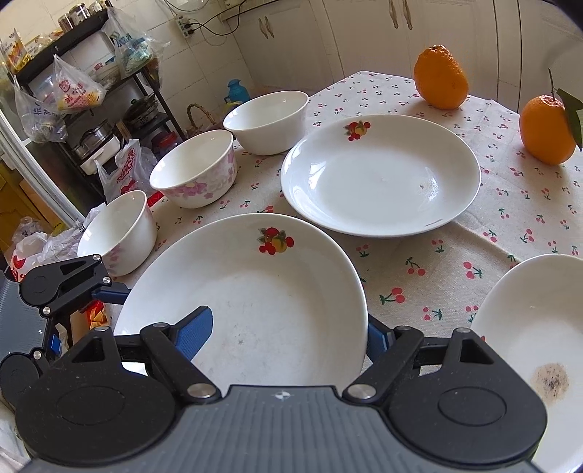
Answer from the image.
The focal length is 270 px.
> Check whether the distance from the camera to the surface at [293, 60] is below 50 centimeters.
No.
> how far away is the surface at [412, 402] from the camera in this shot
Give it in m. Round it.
0.05 meters or so.
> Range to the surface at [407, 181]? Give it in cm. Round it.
The depth is 24 centimeters.
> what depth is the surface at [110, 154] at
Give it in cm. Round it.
Maybe 107 centimeters.
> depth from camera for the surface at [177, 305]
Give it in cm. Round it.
19 centimeters, roughly.
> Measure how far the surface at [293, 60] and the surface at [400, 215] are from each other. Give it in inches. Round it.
The distance is about 58 inches.
